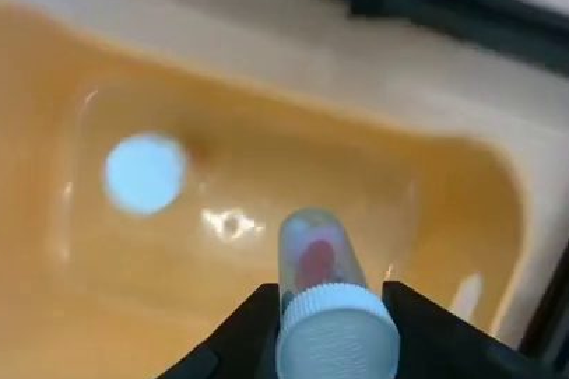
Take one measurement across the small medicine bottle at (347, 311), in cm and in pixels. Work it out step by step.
Real span ≈ 2.2 cm
Edge pixels: (279, 310), (387, 312)
Apparent span = √((387 − 279)² + (312 − 310)²) = 108 px
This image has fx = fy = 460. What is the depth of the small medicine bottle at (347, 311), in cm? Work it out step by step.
Depth = focal length × real span / apparent span = 460 × 2.2 / 108 = 9.4 cm
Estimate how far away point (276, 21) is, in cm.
20.5
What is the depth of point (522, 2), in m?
0.185
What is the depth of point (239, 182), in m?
0.221
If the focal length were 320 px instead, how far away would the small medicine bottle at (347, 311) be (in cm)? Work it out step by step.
Depth = focal length × real span / apparent span = 320 × 2.2 / 108 = 6.5 cm
